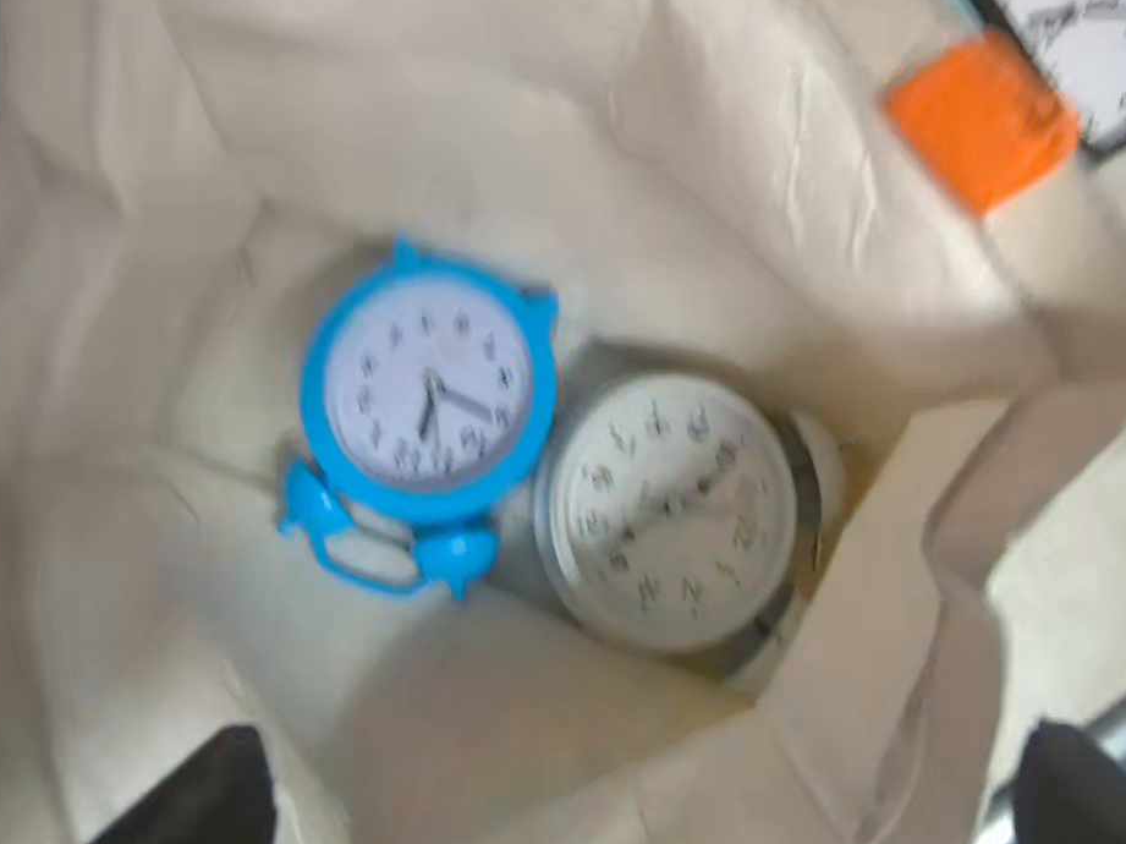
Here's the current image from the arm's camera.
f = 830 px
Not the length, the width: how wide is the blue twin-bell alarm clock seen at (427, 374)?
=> 4.0 inches.
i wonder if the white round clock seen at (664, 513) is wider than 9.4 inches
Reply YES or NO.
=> NO.
